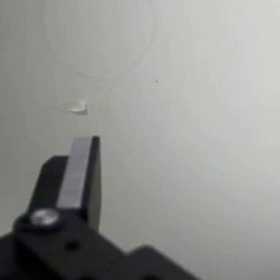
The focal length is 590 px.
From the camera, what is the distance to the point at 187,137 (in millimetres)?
474

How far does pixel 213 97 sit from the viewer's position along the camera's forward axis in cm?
45.1

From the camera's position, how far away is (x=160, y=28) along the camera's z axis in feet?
1.37

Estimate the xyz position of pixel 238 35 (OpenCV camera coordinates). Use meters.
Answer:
(0.070, -0.076, 0.419)

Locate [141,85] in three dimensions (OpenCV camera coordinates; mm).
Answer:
(1, -42, 445)

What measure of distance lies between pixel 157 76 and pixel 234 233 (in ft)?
0.59

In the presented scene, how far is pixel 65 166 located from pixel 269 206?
40.0cm

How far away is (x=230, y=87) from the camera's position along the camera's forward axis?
446 mm

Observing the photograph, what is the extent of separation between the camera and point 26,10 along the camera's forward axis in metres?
0.41

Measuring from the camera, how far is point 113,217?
529mm

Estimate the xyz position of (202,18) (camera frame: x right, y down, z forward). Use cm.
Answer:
(4.4, -8.6, 41.1)

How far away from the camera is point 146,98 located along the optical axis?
45.3 cm

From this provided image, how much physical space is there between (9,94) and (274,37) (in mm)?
203

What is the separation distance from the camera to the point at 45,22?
0.41 meters

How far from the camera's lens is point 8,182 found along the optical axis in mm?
505

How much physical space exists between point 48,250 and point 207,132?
0.37m

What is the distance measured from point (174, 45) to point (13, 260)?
0.33 meters
